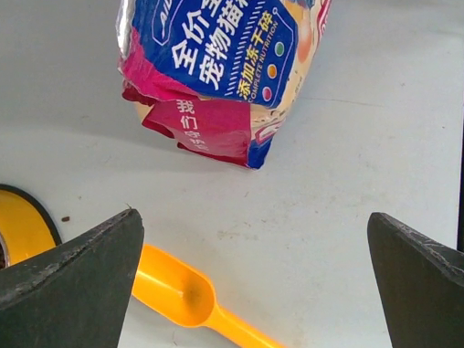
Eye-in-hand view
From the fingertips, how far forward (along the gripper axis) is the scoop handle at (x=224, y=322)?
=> Approximately 2.4 in.
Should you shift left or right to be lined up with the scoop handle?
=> Left.
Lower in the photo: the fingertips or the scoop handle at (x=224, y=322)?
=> The scoop handle at (x=224, y=322).
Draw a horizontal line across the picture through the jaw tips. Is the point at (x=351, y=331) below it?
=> Yes.
